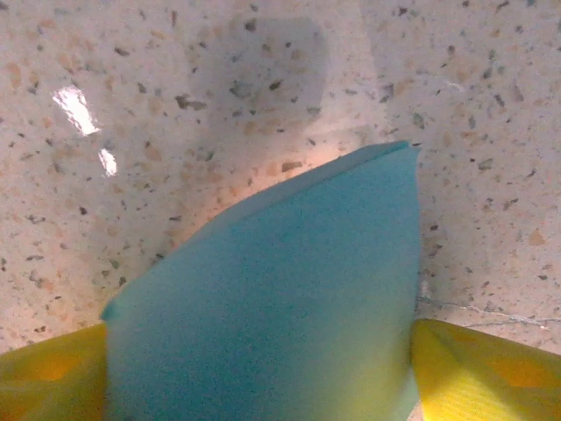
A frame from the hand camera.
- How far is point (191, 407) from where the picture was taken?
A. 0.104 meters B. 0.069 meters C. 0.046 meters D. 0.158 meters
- B.
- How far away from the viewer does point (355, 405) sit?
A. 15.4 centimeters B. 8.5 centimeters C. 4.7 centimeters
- B.
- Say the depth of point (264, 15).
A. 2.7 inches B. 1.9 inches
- A.
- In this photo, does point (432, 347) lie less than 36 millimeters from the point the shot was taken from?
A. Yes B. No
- B.
